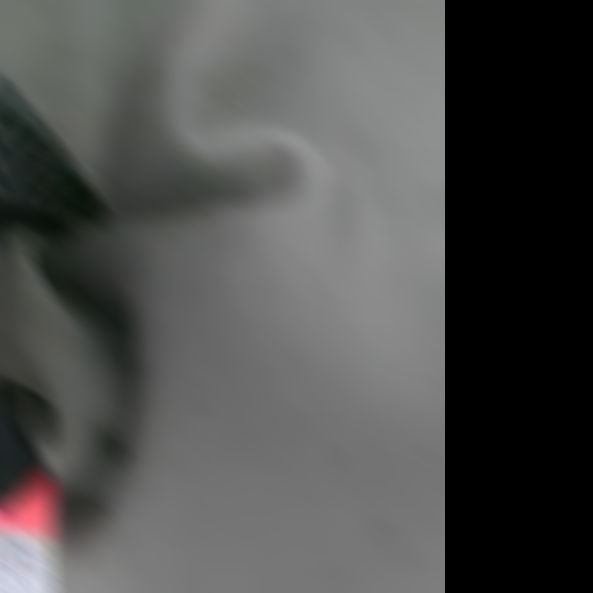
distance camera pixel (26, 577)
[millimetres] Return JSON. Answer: {"value_mm": 201}
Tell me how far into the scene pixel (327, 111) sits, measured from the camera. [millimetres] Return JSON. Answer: {"value_mm": 137}
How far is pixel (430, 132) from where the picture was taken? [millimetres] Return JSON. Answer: {"value_mm": 136}
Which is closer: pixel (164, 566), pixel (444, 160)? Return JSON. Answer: {"value": "pixel (164, 566)"}
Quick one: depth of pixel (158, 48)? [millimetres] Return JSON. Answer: {"value_mm": 146}
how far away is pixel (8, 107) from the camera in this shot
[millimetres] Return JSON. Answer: {"value_mm": 97}
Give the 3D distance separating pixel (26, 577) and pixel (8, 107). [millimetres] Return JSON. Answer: {"value_mm": 156}
